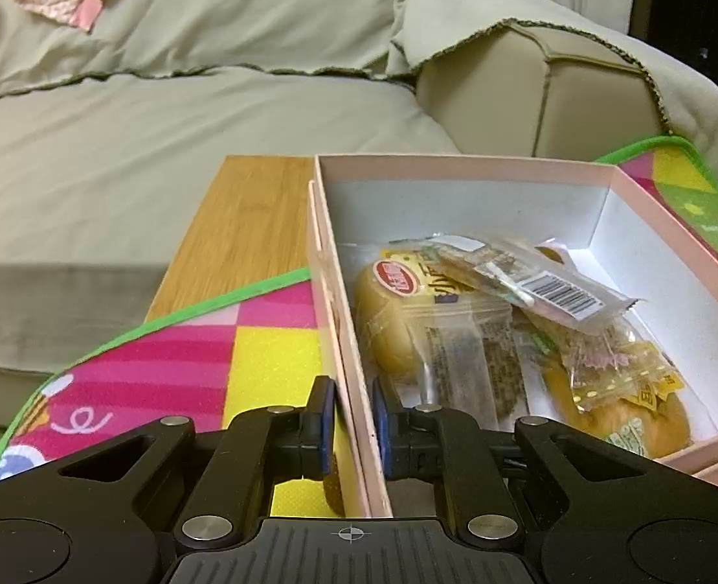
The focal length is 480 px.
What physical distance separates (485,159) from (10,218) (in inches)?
20.46

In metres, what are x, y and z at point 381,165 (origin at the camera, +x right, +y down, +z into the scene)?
(0.012, -0.066, 0.248)

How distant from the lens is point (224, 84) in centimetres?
76.6

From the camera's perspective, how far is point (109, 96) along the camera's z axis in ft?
2.36

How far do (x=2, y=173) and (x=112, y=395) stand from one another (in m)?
0.53

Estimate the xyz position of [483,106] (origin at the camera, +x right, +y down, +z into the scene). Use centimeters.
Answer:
(15.0, -22.0, 53.5)

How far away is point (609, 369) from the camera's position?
18.3cm

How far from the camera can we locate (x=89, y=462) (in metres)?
0.07

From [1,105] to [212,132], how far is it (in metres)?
0.57

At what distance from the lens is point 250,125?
63.8 cm

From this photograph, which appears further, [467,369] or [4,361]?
[4,361]

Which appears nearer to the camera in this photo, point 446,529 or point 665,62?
point 446,529

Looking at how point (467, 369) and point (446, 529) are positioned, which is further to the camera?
point (467, 369)

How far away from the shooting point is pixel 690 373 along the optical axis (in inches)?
8.25

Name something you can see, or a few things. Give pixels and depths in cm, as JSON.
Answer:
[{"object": "pink box", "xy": [638, 192], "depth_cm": 25.1}, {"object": "yellow-printed wrapped bun", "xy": [633, 398], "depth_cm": 17.9}, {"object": "colourful play mat", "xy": [232, 353], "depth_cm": 22.3}, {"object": "wooden table", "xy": [244, 225], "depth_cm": 33.2}, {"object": "barcode", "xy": [554, 288], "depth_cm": 20.7}, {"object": "beige covered sofa", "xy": [121, 115], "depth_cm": 65.0}]

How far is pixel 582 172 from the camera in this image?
0.27 m

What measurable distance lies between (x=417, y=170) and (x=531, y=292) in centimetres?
9.2

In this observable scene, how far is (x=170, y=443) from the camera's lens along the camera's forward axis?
0.264 ft
